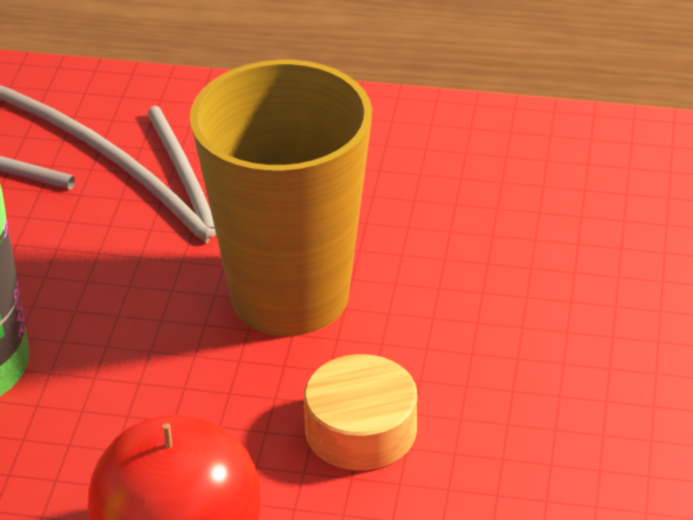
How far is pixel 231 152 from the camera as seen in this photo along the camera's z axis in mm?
787

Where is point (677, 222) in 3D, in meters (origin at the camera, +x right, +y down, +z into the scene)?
(0.146, -0.017, 0.847)

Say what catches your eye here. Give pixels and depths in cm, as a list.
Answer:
- cup (288, 206): 73.9 cm

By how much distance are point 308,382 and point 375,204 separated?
5.43 inches

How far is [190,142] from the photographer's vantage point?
895 mm

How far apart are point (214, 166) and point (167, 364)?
9.4 cm

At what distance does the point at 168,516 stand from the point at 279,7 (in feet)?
6.049

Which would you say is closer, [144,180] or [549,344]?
[549,344]

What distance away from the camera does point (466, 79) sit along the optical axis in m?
2.335

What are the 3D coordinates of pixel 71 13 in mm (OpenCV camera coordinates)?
(-352, -316, 2456)

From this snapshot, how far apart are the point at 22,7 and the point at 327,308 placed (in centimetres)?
175.9

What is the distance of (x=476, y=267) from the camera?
0.827 metres

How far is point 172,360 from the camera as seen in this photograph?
0.787 meters

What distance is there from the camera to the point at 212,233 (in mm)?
841

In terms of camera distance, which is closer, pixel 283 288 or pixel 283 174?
pixel 283 174

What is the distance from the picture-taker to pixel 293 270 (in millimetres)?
767

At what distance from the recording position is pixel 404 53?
7.802ft

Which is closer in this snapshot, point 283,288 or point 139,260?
point 283,288
